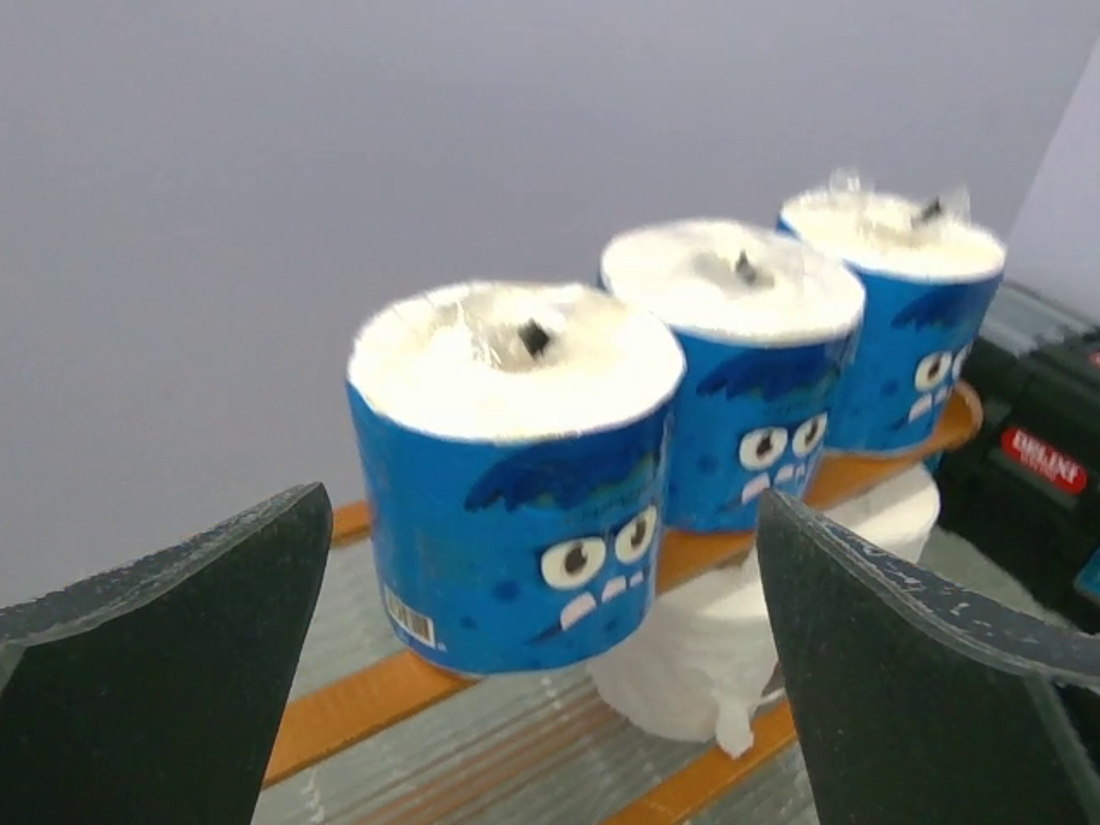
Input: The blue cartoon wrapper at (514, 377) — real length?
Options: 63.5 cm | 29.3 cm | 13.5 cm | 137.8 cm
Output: 13.5 cm
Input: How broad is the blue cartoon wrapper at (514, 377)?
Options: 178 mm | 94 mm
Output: 94 mm
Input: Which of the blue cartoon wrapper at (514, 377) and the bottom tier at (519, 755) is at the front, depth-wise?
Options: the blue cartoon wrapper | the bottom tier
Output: the blue cartoon wrapper
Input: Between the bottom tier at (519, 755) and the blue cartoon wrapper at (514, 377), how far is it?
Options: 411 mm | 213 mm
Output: 411 mm
